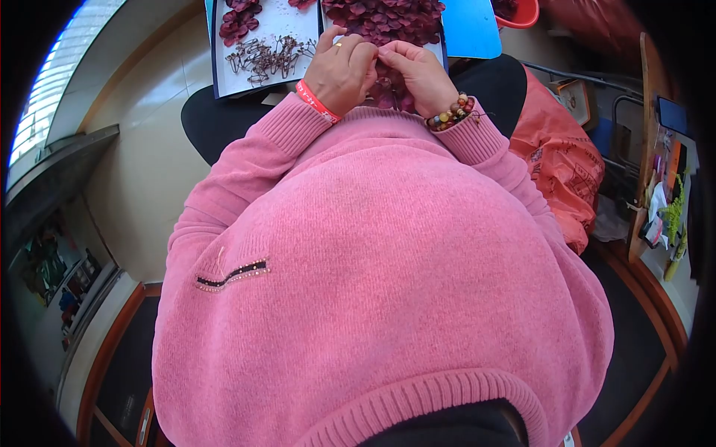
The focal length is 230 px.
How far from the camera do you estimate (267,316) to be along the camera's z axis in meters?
0.110

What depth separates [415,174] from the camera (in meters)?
0.155

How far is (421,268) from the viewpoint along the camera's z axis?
118 mm

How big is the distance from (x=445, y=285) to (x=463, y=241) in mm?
29

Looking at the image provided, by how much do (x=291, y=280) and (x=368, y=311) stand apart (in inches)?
1.75

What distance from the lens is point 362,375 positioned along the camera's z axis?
0.098 metres

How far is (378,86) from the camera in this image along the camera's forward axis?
24.2 cm

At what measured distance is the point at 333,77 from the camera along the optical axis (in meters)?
0.193

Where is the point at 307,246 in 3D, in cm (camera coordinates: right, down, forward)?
(-2.7, 1.1, 12.6)

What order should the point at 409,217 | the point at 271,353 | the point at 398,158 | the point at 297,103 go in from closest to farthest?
the point at 271,353 → the point at 409,217 → the point at 398,158 → the point at 297,103

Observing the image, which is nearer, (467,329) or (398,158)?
(467,329)

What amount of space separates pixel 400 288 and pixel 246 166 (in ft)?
0.681

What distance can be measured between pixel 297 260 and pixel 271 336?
4.5 centimetres

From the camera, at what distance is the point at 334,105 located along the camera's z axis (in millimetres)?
225

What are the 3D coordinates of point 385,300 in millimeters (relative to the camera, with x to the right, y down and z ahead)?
(15, 37, 111)

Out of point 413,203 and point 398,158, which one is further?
point 398,158

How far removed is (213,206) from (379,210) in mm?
197

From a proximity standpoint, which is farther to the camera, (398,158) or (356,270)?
(398,158)

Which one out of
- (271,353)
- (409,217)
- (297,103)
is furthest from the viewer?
(297,103)

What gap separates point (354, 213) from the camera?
0.137 m

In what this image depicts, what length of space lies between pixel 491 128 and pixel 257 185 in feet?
0.925

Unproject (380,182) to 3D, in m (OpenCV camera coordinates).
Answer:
(0.016, -0.030, 0.151)

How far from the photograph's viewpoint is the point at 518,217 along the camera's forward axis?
136 mm
